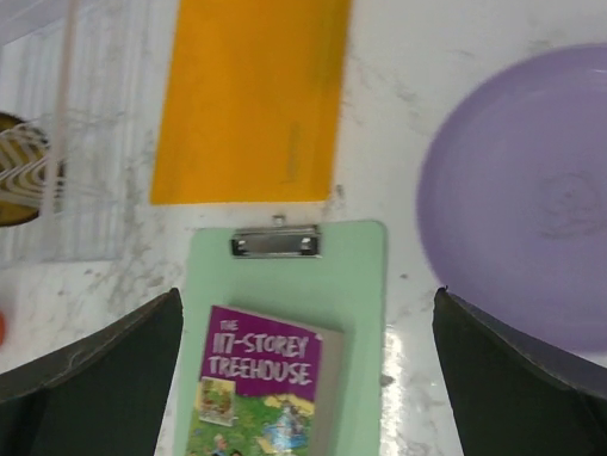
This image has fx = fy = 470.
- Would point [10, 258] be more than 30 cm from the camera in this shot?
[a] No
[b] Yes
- [b] Yes
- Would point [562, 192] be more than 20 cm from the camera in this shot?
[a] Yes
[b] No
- [a] Yes
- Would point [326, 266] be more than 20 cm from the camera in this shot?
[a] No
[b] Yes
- [b] Yes
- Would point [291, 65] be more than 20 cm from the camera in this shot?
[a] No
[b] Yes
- [b] Yes
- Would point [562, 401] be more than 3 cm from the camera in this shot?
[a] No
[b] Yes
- [b] Yes
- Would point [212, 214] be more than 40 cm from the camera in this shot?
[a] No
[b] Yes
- [b] Yes
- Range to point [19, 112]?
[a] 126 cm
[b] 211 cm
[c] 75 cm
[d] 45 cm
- [c] 75 cm
